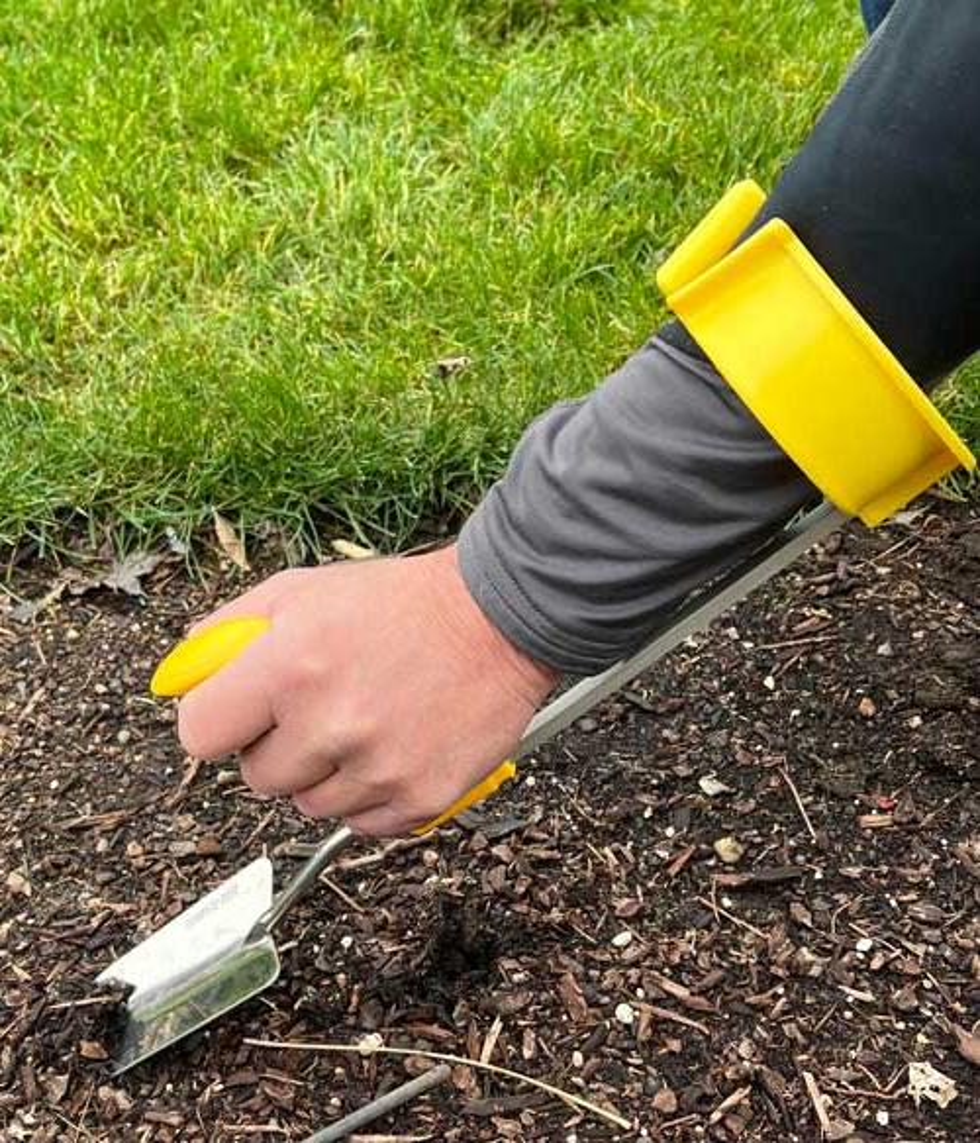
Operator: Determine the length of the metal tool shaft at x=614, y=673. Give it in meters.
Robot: 0.38 m
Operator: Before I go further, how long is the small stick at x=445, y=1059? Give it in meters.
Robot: 0.23 m
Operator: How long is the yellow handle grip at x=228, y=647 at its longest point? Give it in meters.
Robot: 0.17 m
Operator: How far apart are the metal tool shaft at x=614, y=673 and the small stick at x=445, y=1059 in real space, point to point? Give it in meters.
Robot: 0.31 m
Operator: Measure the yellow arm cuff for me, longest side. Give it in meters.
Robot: 0.16 m
